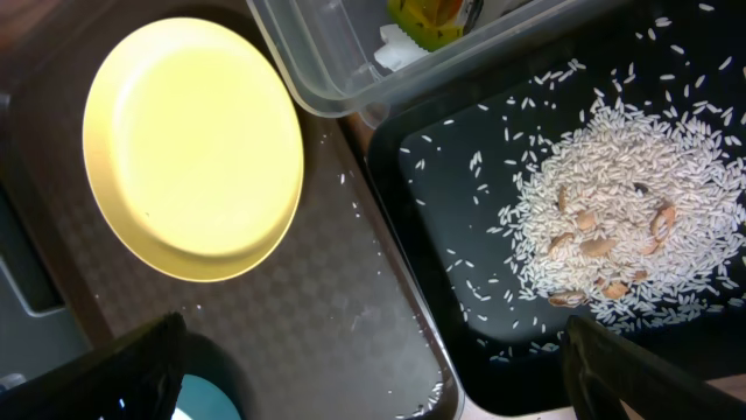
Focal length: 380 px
If arms enter from the left and right edges of the photo and the nearer arm always does the grasp, should the right arm take the yellow plate seen at (192,145)?

no

Counting pixel columns from the left edge, does the black tray seen at (516,389) come before the middle column?

no

To put the black tray seen at (516,389) dead centre, is aiming the camera a bit more to the right the correct fix?

yes

To protect a centred gripper from the yellow plate seen at (192,145), on which side should a bumper pad go, right or left?

left

